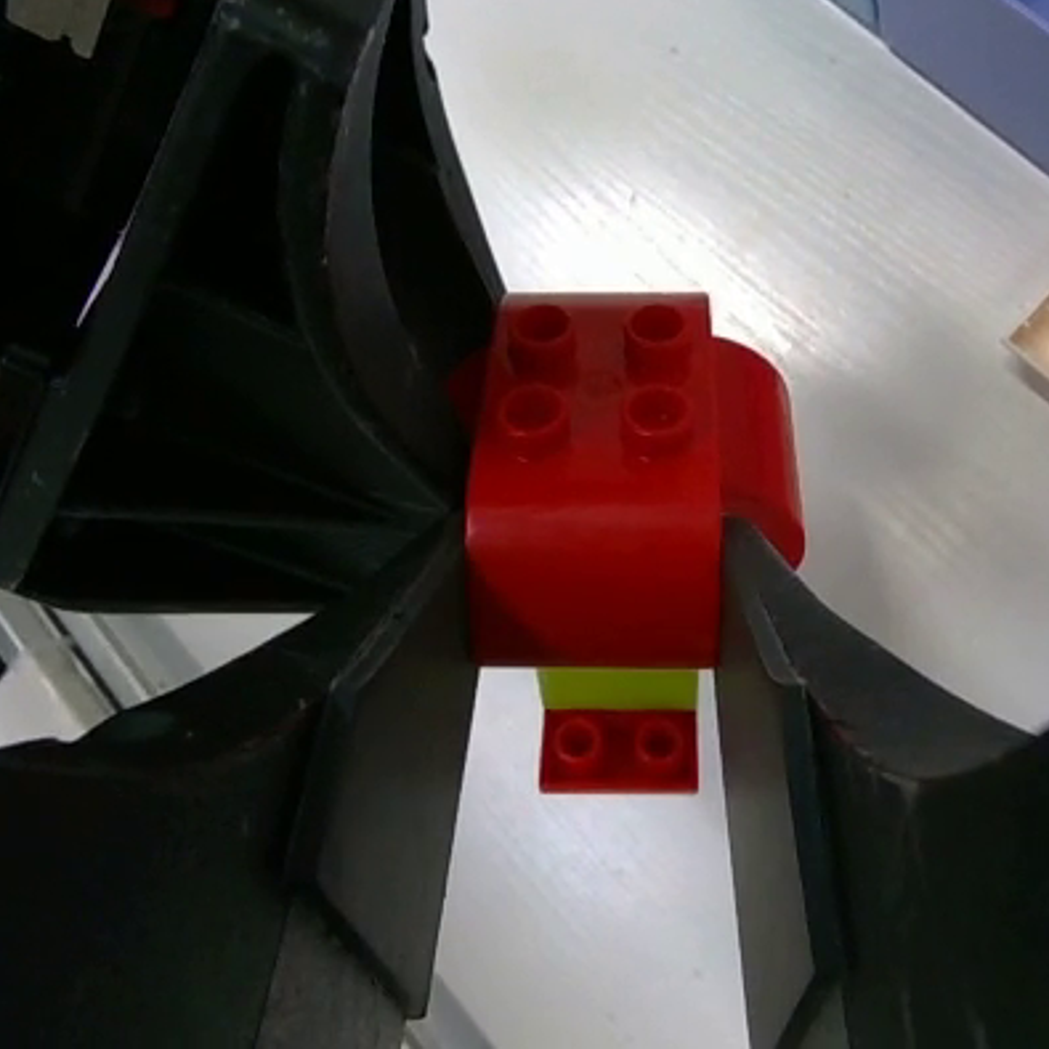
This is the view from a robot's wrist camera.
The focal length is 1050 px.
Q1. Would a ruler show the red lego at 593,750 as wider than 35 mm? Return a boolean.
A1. False

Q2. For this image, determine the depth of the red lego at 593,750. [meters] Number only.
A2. 0.198

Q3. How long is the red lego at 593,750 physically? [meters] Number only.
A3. 0.029

